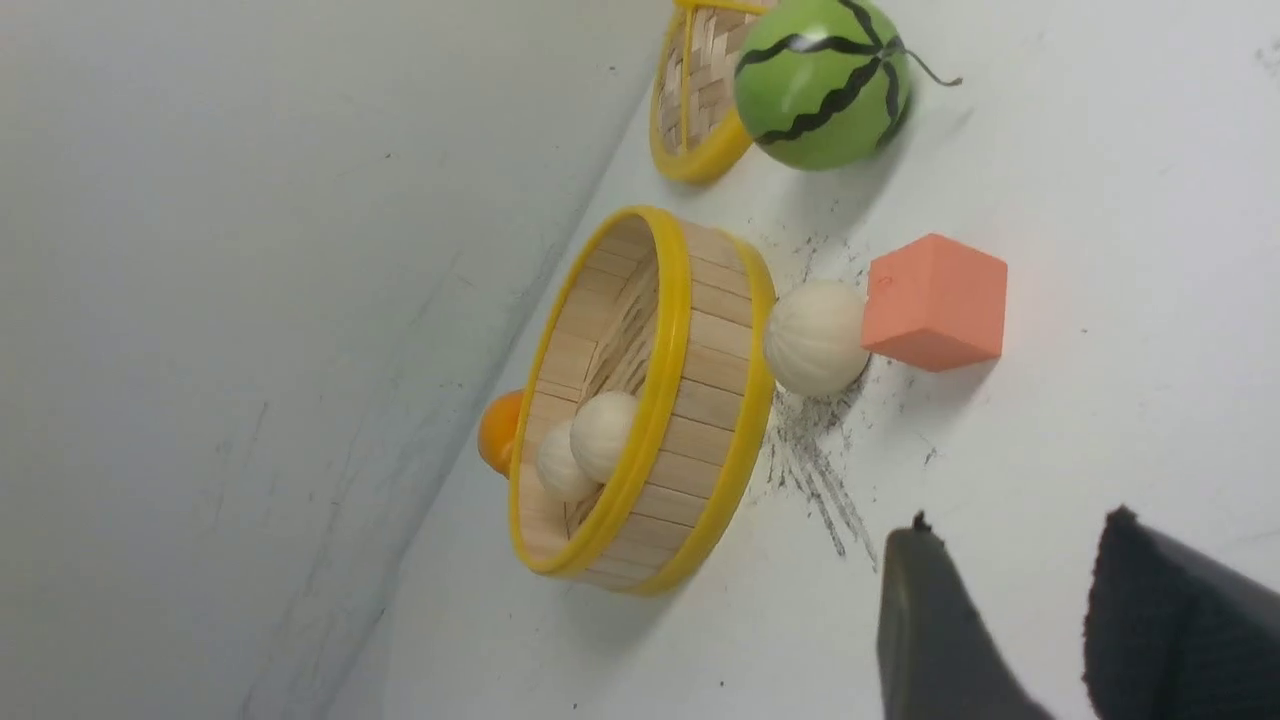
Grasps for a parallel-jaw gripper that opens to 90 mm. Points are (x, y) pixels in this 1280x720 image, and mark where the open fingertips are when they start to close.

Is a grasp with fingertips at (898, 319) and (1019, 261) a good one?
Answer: Yes

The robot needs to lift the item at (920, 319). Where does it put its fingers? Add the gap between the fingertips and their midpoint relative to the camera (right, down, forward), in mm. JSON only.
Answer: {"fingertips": [[941, 425], [985, 198]], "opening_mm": 83, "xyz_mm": [108, -23, 323]}

